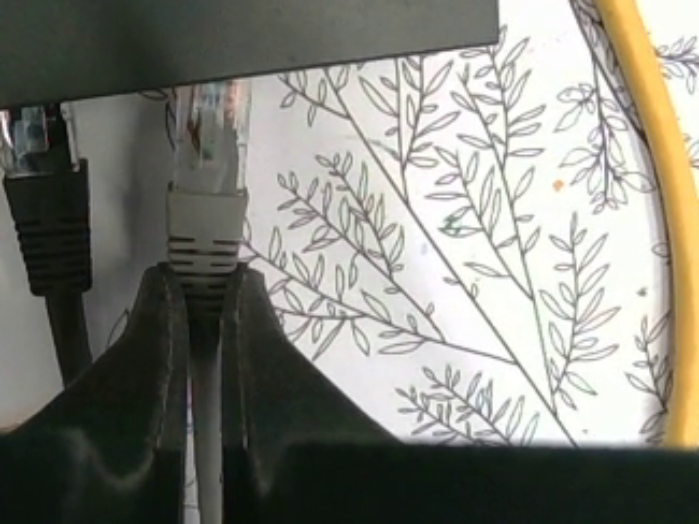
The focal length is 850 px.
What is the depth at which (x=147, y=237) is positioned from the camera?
0.152 meters

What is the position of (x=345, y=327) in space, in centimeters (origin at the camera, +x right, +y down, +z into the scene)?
(-0.1, 1.2, 16.8)

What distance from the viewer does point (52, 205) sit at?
0.133 metres

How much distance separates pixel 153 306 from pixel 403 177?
6.0cm

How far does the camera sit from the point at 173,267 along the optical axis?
0.440 feet

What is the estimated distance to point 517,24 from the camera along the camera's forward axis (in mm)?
156

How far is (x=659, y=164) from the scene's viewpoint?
0.170 meters

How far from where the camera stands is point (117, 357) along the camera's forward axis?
0.327 feet

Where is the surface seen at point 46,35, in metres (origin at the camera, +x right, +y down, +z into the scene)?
(-0.043, -0.032, 0.114)

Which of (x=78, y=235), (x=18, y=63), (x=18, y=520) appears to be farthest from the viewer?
(x=78, y=235)

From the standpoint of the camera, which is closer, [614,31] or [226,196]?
[226,196]

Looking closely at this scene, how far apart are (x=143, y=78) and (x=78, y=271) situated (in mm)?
38

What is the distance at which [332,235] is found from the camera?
161 mm

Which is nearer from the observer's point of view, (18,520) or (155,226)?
(18,520)

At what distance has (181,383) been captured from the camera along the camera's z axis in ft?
0.320

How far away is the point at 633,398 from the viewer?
0.618 ft

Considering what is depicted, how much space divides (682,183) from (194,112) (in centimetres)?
9.6

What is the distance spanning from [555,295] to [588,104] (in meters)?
0.038

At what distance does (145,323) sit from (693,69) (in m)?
0.116

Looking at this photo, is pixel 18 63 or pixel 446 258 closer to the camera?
pixel 18 63

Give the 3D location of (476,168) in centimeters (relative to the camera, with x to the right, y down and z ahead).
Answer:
(2.3, -1.8, 16.3)

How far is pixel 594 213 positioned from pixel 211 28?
0.290 ft

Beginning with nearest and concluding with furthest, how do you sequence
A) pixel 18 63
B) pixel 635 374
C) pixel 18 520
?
pixel 18 520 → pixel 18 63 → pixel 635 374
